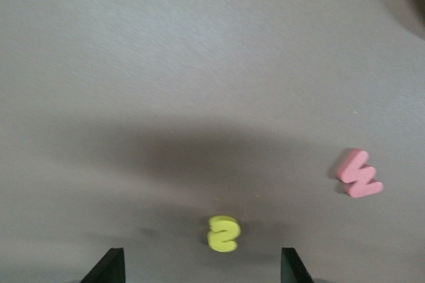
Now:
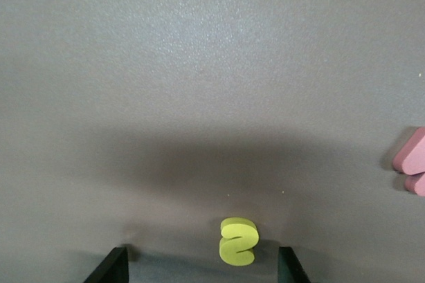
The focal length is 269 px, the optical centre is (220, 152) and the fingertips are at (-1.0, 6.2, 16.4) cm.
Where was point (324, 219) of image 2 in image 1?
[287, 216]
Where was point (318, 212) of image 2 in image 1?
[283, 210]
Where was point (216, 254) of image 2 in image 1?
[206, 243]
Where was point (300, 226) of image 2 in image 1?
[270, 222]
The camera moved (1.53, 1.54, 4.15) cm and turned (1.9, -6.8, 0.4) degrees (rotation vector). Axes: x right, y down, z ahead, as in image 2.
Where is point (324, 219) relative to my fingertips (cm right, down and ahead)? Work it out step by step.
Match in image 1: (287, 216)
Lens distortion: small
With the camera's turn undone = (287, 216) rotated by (-1.9, 6.8, -0.4) degrees = (323, 228)
Disparity in y = 228 - 219 = 9 px, too small to triangulate
Estimated depth: about 14.6 cm
Right of the camera = (x - centre x) * depth / focal length = (324 - 220) * 14.6 / 269 = 5.6 cm
Down from the camera = (y - centre y) * depth / focal length = (219 - 152) * 14.6 / 269 = 3.6 cm
Offset = (right, down, depth) - fingertips = (5.6, 3.6, 14.6) - (-1.0, 6.2, 16.4) = (6.6, -2.6, -1.8) cm
Between the fingers? no
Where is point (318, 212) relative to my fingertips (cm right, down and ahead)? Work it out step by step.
Match in image 1: (283, 210)
Lens distortion: small
With the camera's turn undone = (283, 210) rotated by (-1.9, 6.8, -0.4) degrees = (319, 221)
Disparity in y = 221 - 212 = 9 px, too small to triangulate
Estimated depth: about 14.5 cm
Right of the camera = (x - centre x) * depth / focal length = (318 - 220) * 14.5 / 269 = 5.3 cm
Down from the camera = (y - centre y) * depth / focal length = (212 - 152) * 14.5 / 269 = 3.2 cm
Offset = (right, down, depth) - fingertips = (5.3, 3.2, 14.5) - (-1.0, 6.2, 16.4) = (6.3, -3.0, -1.9) cm
Between the fingers? no
